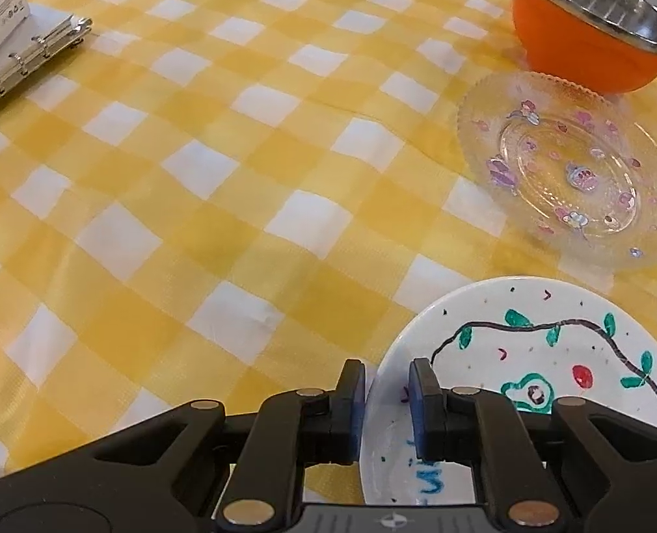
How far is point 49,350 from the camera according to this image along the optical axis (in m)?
0.162

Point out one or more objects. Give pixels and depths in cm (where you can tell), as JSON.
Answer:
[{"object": "orange bowl", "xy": [592, 24], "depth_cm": 21.9}, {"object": "clear glass plate", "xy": [573, 170]}]

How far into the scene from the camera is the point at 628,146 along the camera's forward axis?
0.261 metres

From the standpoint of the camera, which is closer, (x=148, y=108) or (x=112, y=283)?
(x=112, y=283)

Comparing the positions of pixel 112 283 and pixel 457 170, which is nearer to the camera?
pixel 112 283

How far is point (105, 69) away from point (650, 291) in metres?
0.326

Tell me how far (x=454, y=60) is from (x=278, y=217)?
17.1 cm

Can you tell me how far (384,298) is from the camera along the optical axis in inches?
7.46

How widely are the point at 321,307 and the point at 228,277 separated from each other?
0.038 m

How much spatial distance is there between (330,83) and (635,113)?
0.735ft

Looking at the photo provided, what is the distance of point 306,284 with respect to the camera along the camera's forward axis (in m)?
0.189

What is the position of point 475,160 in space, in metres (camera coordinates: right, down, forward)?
(0.075, -0.055, 0.237)

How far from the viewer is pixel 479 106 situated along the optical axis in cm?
25.9

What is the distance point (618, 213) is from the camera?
22.9 cm

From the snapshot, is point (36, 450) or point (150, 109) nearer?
point (36, 450)

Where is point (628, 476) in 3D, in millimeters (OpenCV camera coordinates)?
(45, 33, 59)

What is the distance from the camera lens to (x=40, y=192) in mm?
200

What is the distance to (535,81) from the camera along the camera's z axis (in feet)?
0.923
